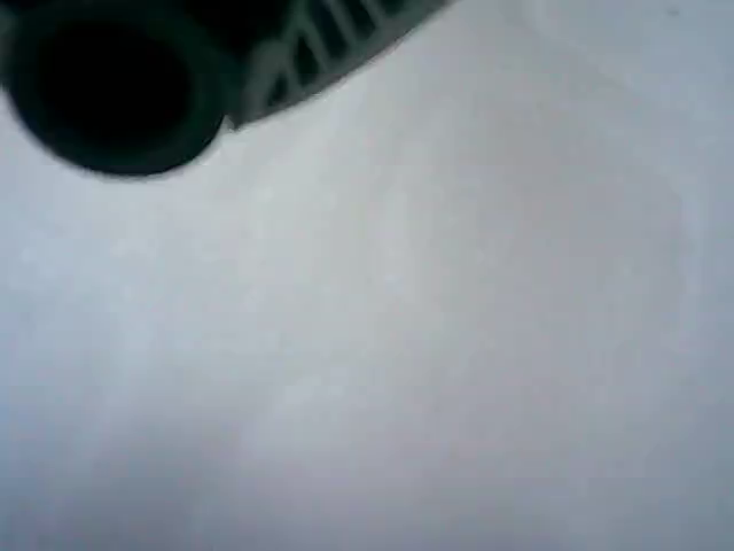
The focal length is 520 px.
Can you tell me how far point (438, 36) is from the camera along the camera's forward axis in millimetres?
149

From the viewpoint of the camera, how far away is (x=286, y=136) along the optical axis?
162 millimetres

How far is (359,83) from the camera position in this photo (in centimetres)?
15.5

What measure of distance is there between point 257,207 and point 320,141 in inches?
1.22

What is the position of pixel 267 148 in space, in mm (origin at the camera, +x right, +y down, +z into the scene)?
(-35, -40, 164)

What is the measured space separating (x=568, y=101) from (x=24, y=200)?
7.05 inches

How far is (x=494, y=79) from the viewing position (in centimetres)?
15.4

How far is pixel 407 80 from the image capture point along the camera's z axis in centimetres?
15.5

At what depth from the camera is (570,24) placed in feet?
0.487

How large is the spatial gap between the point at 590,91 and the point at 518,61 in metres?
0.024

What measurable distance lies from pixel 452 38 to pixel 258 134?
0.065 metres

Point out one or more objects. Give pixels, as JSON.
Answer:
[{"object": "black sleeve", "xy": [116, 92]}]

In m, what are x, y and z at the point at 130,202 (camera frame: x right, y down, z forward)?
(-0.083, -0.024, 0.173)

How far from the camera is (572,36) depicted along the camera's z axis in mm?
150

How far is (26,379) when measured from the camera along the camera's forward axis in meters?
0.206
